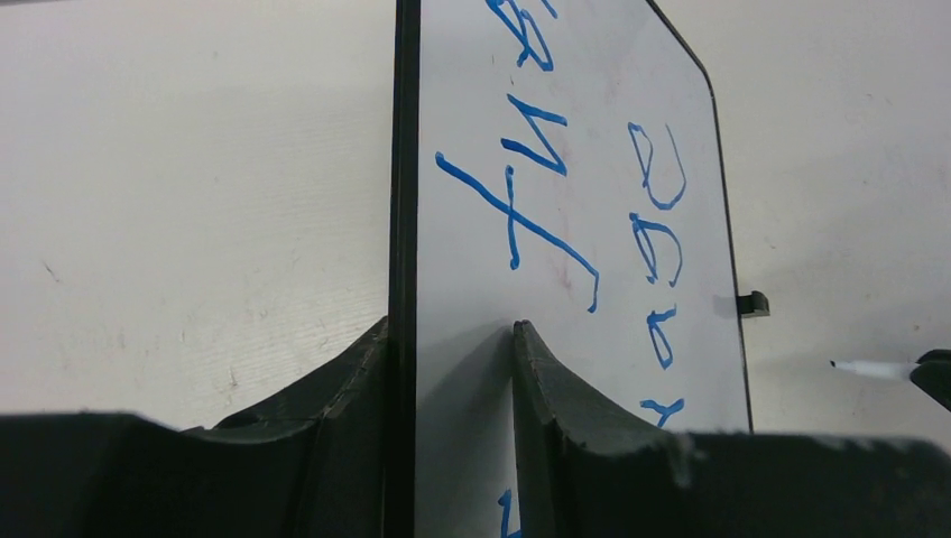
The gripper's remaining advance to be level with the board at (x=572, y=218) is 53 mm.
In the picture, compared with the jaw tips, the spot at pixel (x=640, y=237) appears higher.
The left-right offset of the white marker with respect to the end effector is 218 mm right.
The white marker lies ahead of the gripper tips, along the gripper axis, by 39 mm.
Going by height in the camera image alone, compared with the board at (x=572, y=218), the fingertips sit lower.
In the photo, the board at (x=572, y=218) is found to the right of the gripper.
